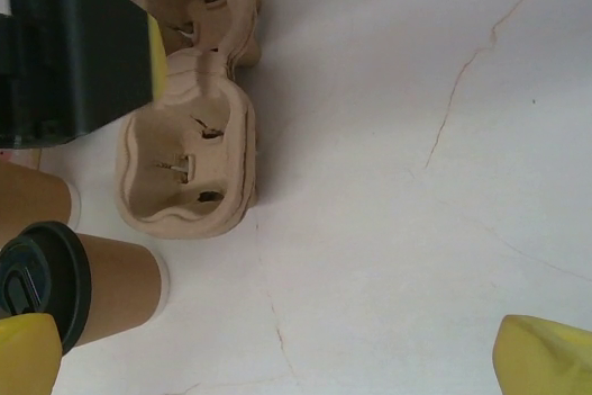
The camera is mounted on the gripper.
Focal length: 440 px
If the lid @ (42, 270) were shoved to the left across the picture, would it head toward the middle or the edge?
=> the edge
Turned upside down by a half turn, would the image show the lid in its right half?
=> yes
